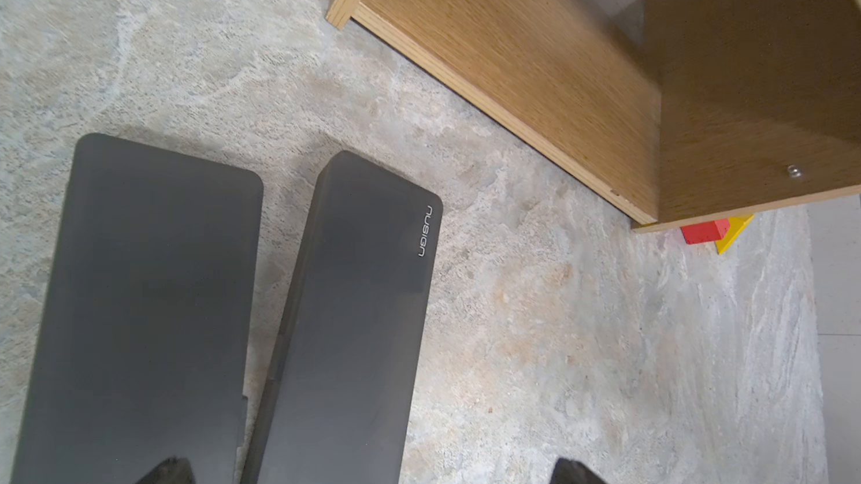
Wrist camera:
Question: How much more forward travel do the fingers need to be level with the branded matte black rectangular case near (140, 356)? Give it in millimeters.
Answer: 47 millimeters forward.

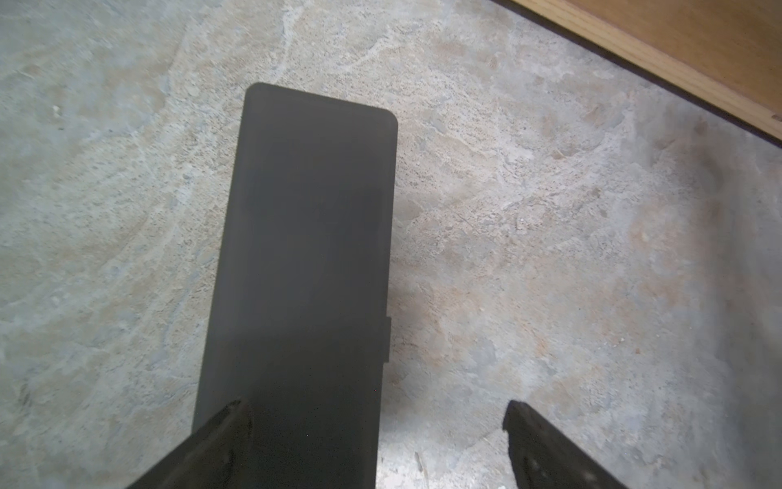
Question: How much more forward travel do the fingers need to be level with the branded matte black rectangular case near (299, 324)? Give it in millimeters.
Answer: 22 millimeters forward.

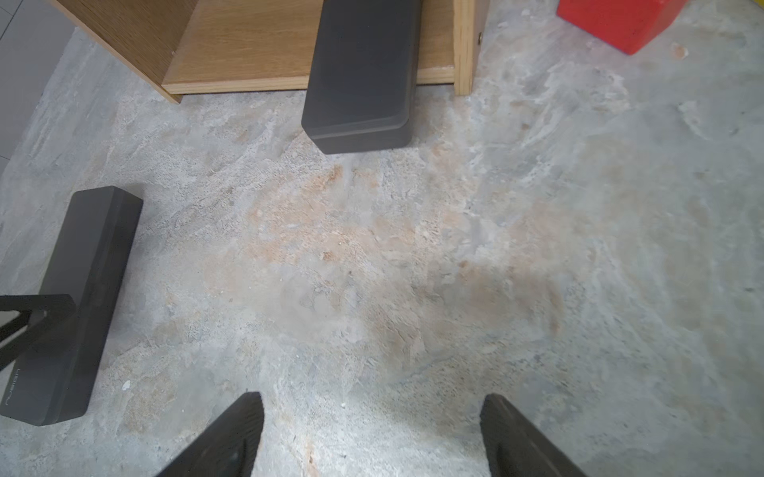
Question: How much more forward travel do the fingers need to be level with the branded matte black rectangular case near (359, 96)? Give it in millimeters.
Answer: 133 millimeters forward.

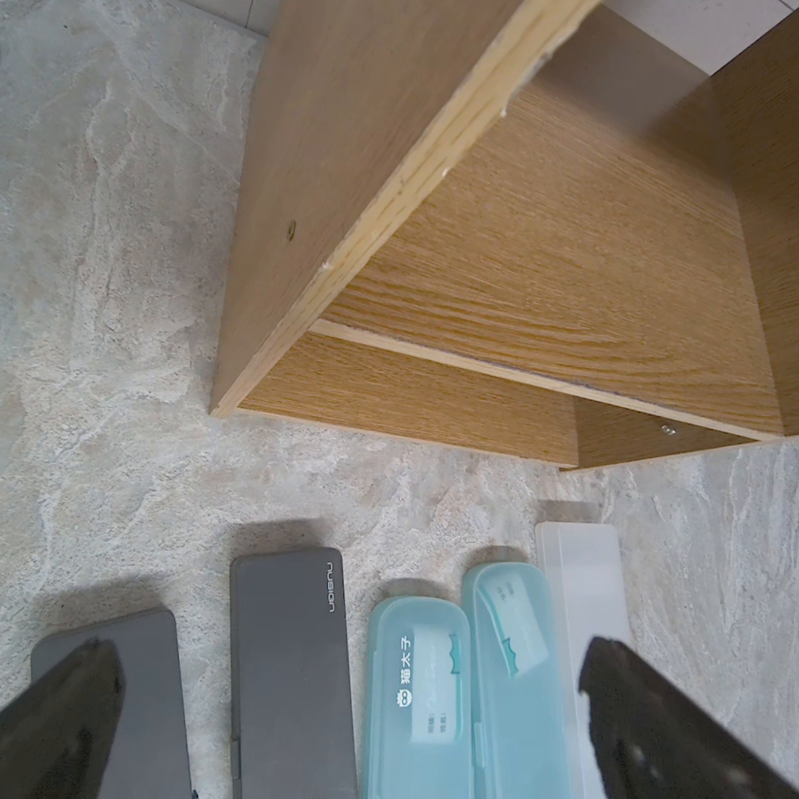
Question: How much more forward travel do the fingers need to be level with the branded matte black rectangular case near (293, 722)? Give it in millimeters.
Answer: 106 millimeters forward.

